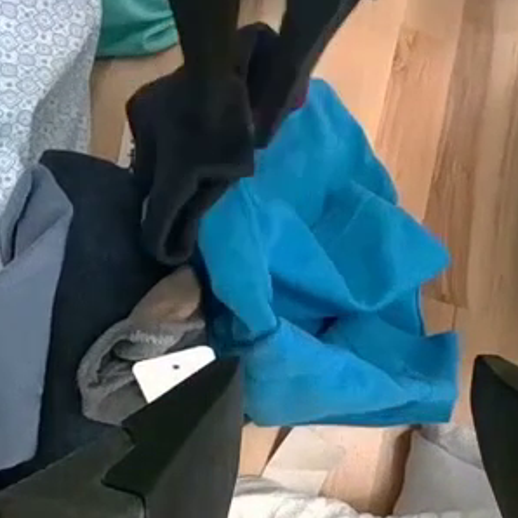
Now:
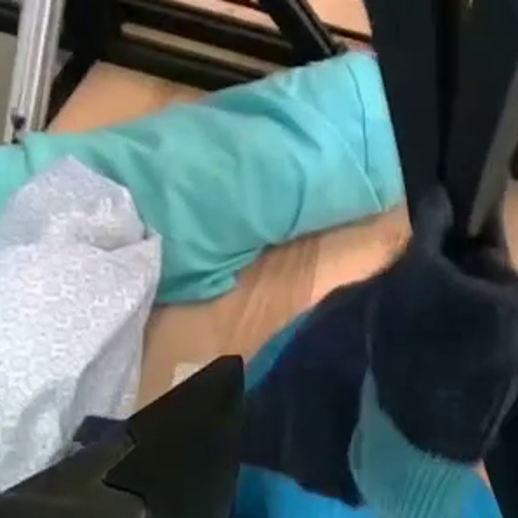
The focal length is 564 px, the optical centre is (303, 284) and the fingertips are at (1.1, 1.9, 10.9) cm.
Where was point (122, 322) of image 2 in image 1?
[68, 61]
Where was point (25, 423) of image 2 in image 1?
out of view
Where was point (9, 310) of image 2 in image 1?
out of view
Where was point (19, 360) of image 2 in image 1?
out of view
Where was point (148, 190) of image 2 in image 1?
out of view
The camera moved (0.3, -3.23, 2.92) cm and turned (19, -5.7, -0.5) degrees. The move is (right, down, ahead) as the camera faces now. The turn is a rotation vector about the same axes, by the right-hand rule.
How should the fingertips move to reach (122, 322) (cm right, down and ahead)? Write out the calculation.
Match in image 1: (68, 61)
Lens distortion: small
Without the rotation = (68, 61) rotated by (-19, 5.7, 0.5) degrees = (146, 261)
Disparity in y = 261 − 322 = -61 px
Pixels from centre = 261 − 284 = -23 px
Depth = (focal length × move down − pixels from centre × move ahead) / disparity = (564 × (-3.23) − (-23) × 2.92) / (-61) = (-1821.72 − (-67.16)) / (-61) = -1754.56 / (-61) = 28.8 cm
Right of the camera = (x − centre x) × depth / focal length = (122 − 303) × 28.8 / 564 = -9.2 cm
Down from the camera = (y − centre y) × depth / focal length = (322 − 284) × 28.8 / 564 = 1.9 cm
From the fingertips = (right, down, depth) − fingertips = (-9.2, 1.9, 28.8) − (1.1, 1.9, 10.9) = (-10.3, 0.0, 17.9) cm
Between the fingers? no
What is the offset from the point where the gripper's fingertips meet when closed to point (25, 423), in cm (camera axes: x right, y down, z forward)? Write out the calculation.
Match in image 1: out of view, so can't triangulate
Depth ≈ 24.0 cm
Right of the camera ≈ -12.0 cm
Down from the camera ≈ 6.0 cm
From the fingertips = (right, down, depth) − fingertips = (-12.0, 6.0, 24.0) − (1.1, 1.9, 10.9) = (-13.1, 4.1, 13.1) cm
Between the fingers? no
